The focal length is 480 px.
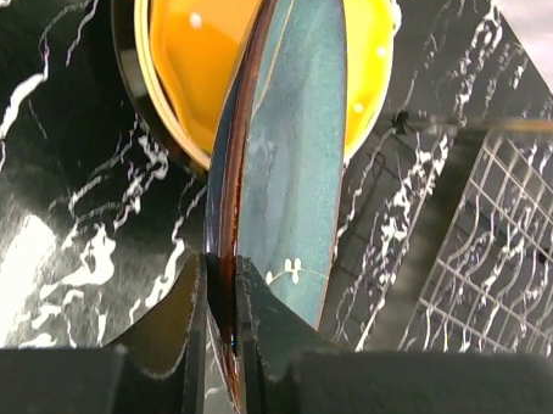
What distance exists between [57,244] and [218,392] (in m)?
0.19

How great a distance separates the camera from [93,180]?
0.973ft

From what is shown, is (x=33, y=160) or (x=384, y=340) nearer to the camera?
(x=33, y=160)

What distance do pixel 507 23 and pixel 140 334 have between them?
58.7 cm

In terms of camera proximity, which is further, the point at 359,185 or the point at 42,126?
the point at 359,185

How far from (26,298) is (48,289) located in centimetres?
1.4

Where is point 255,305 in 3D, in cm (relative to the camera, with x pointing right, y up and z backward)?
(-0.5, -2.0, -10.0)

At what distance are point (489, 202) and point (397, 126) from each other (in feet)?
0.41

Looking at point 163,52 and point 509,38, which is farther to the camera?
point 509,38

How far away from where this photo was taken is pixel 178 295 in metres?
0.10

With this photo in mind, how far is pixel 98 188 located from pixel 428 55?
0.34 m

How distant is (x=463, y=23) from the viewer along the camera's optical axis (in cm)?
50.0

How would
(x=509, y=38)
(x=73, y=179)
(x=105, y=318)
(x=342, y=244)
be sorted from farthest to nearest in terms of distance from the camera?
(x=509, y=38)
(x=342, y=244)
(x=105, y=318)
(x=73, y=179)

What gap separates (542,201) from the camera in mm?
550

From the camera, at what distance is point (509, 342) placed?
67.8cm

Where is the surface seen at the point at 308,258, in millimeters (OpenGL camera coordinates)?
(15, -25, -235)

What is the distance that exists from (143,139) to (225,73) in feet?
0.24

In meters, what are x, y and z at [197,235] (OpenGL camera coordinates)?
(-0.059, -0.021, -0.351)

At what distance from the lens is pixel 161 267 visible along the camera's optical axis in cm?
33.8

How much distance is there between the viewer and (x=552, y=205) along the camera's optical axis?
55.9cm

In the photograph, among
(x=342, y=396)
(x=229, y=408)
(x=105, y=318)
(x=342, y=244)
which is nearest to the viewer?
(x=342, y=396)

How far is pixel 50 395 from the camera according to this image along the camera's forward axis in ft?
0.11

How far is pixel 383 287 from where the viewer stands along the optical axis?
49.4 centimetres
